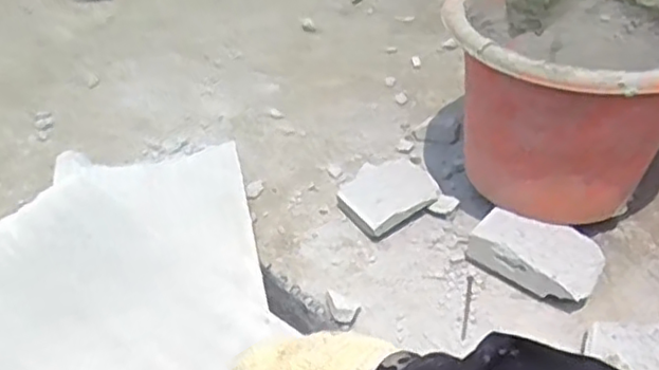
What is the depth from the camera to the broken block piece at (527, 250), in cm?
75.8
